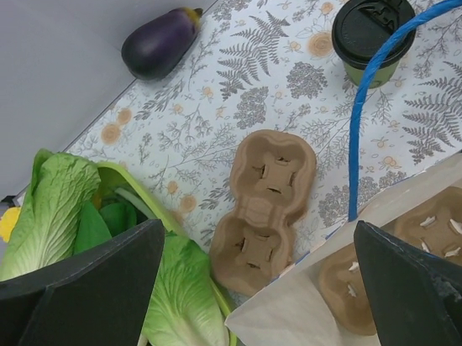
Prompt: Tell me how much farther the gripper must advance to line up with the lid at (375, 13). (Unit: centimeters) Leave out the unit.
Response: 29.4

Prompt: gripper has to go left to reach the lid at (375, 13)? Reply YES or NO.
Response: NO.

